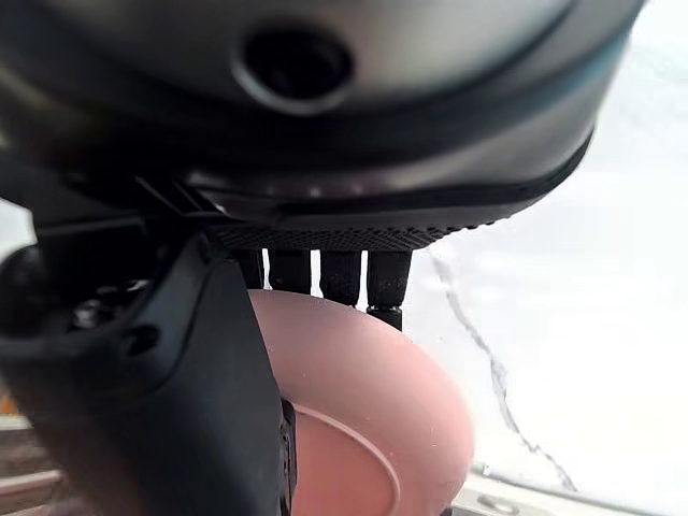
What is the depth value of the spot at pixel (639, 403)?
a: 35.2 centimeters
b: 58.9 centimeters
a
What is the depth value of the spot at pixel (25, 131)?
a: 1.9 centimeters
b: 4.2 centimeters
b
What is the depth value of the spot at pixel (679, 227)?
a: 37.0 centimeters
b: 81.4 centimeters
a
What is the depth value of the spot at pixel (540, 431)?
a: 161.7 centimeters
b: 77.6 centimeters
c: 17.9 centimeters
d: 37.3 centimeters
d
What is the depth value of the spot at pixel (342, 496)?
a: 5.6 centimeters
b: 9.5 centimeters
b
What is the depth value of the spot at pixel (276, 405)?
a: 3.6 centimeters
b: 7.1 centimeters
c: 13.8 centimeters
b
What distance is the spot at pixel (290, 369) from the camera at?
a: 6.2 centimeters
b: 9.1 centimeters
b
